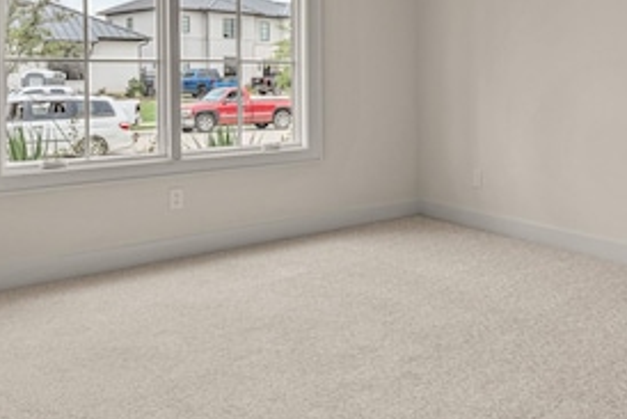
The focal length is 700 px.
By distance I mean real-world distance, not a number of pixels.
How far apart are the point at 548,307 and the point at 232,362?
133 cm

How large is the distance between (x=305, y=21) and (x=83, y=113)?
1.39 m

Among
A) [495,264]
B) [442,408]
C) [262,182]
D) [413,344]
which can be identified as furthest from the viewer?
[262,182]

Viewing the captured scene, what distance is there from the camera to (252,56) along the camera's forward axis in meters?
4.37

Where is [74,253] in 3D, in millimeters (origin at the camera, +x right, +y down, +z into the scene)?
(-1161, 189, 3893)

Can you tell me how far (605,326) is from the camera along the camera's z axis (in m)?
2.76

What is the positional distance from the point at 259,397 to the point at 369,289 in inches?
44.3

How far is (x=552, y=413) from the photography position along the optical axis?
2115 millimetres

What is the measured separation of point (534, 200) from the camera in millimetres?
4106

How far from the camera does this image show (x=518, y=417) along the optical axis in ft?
6.91

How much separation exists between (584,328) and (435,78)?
2405 mm

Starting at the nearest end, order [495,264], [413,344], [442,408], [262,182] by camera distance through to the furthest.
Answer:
[442,408] < [413,344] < [495,264] < [262,182]

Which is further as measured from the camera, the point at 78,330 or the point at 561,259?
the point at 561,259

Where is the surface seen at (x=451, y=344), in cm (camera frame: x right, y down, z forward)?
(53, 50, 270)

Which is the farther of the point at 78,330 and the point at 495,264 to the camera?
the point at 495,264

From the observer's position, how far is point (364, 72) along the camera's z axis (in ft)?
15.2

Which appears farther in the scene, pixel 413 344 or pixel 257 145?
pixel 257 145

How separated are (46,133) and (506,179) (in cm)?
257

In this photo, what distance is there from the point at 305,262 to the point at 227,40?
141 centimetres

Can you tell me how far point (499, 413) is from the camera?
2145mm

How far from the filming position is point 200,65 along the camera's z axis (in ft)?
13.7

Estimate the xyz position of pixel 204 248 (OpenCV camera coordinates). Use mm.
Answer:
(-583, 198, 4237)

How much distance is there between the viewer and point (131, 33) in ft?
12.9
